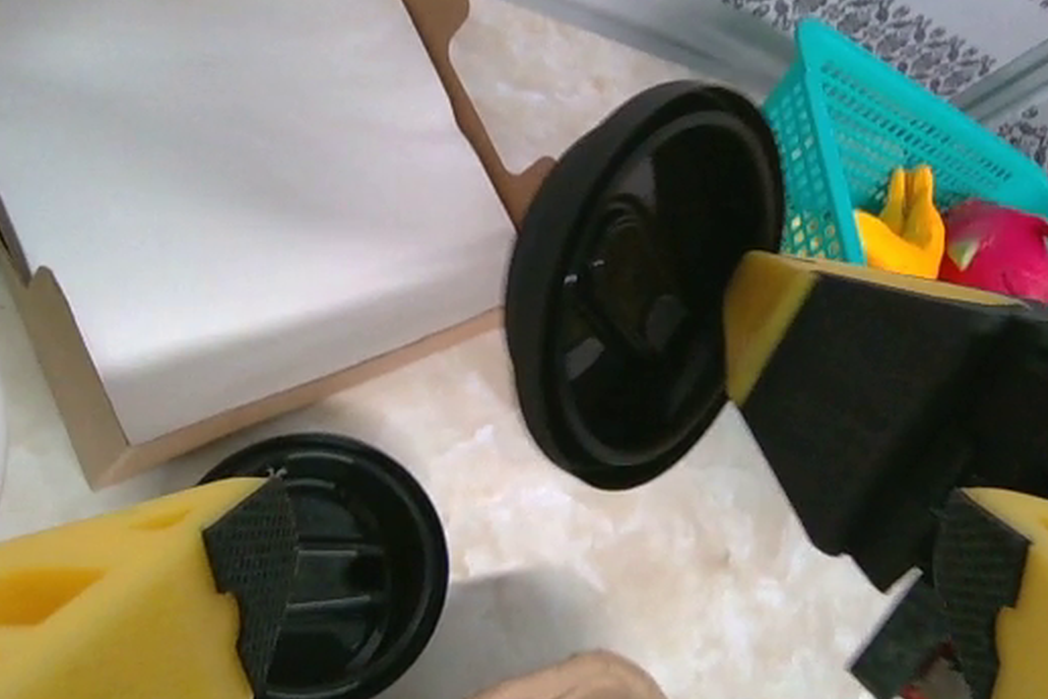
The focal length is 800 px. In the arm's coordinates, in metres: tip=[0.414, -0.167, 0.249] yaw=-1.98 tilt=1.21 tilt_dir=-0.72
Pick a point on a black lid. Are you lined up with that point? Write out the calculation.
Black lid: pixel (614, 277)
Spot straight below the gripper: (141, 695)
Gap right in the image ≈ 0.039 m
Gap up in the image ≈ 0.077 m
Image right, in the arm's axes = (cos(yaw), sin(yaw)) = (cos(-1.98), sin(-1.98)) = (-0.398, -0.917)
Image up, in the arm's axes = (-sin(yaw), cos(yaw)) = (0.917, -0.398)
Move = gap right · image right + gap up · image up = 0.039 · (-0.398, -0.917) + 0.077 · (0.917, -0.398) = (0.055, -0.066) m
Target = tip + move = (0.414, -0.167) + (0.055, -0.066) = (0.469, -0.233) m
Length of the move = √(0.055² + (-0.066)²) = 0.086 m
Lined up (within 0.02 m)? 0.086 ≥ 0.02, so no
